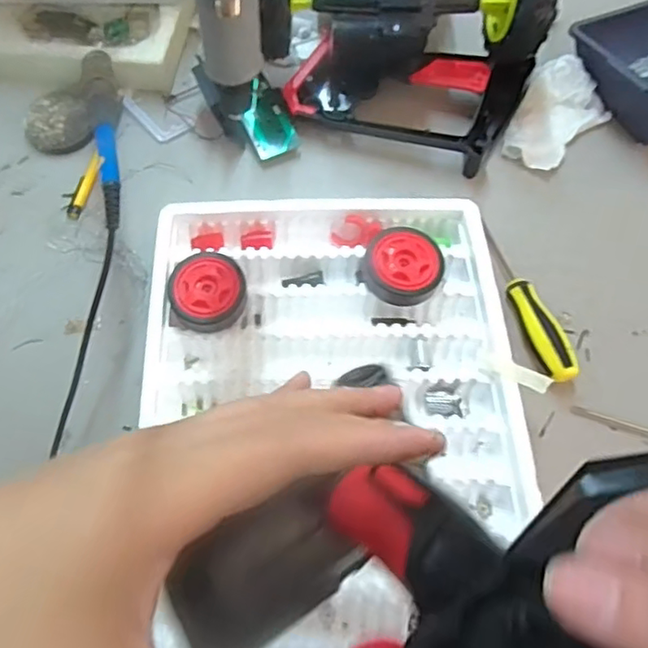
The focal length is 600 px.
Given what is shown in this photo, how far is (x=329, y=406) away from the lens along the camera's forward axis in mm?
219

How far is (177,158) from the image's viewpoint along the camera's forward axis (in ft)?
1.736

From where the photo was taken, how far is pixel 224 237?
18.99 inches

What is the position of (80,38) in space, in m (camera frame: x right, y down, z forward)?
(-0.247, -0.290, 0.549)

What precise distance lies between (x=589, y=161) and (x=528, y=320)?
0.606 feet

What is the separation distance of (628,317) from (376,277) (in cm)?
20.5

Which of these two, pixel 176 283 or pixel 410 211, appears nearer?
pixel 176 283

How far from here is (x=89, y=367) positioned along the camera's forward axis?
0.450 meters

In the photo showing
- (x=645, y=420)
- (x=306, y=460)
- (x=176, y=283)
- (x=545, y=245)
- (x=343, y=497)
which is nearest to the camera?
(x=306, y=460)

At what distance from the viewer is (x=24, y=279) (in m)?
0.470

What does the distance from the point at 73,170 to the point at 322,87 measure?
247 millimetres

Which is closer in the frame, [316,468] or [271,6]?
[316,468]

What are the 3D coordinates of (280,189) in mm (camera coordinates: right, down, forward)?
(-40, -122, 524)

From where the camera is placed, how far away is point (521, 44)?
1.635ft

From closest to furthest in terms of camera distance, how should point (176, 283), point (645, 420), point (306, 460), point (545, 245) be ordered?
1. point (306, 460)
2. point (176, 283)
3. point (645, 420)
4. point (545, 245)

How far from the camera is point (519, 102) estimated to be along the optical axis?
55.9cm

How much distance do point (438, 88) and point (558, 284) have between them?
0.209 metres

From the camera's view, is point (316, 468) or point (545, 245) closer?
point (316, 468)

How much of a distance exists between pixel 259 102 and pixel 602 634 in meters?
0.500

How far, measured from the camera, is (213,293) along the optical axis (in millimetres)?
426

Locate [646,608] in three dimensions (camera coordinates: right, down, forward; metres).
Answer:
(0.059, 0.052, 0.128)

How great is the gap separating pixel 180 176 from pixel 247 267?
0.126m

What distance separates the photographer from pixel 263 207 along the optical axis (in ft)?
1.555
